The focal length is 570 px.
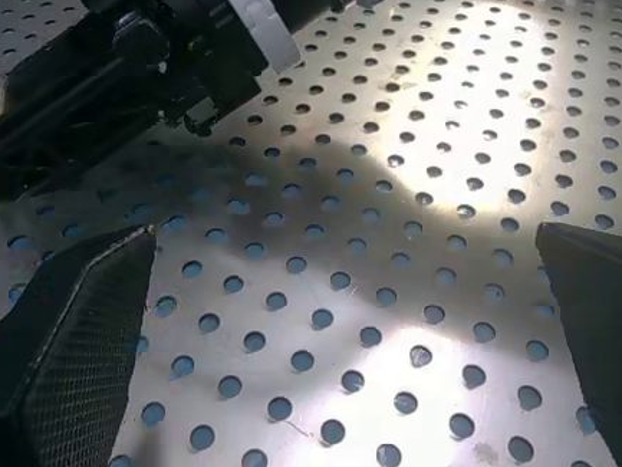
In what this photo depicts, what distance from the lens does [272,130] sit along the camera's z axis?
8.88 inches

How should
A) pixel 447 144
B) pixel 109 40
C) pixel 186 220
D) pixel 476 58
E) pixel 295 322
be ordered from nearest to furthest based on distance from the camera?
pixel 109 40, pixel 295 322, pixel 186 220, pixel 447 144, pixel 476 58

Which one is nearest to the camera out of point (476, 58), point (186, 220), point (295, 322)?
point (295, 322)

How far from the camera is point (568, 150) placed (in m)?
0.223

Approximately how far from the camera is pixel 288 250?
0.614ft

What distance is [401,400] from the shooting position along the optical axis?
0.513 ft

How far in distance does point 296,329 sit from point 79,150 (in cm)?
8.6

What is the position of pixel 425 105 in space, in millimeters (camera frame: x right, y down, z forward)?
(48, -54, 238)

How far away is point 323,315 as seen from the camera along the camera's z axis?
6.82 inches

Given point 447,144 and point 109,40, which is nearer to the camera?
point 109,40

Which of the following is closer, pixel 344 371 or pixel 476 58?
pixel 344 371

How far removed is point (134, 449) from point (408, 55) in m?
0.206

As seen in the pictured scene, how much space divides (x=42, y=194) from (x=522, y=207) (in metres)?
0.171

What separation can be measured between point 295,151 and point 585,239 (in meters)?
0.140

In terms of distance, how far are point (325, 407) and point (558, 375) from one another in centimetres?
6.5

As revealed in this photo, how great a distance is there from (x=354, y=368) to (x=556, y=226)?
0.079 metres

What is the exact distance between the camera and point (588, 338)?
0.291ft

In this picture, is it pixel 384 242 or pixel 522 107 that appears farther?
pixel 522 107

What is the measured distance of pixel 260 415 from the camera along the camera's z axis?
0.152 m

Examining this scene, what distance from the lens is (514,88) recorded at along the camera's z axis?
24.7 centimetres

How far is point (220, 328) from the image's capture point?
16.8 centimetres

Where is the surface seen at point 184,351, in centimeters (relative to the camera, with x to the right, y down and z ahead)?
(-3.6, 3.4, 16.3)

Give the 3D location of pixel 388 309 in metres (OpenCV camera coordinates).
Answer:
(0.023, 0.023, 0.174)
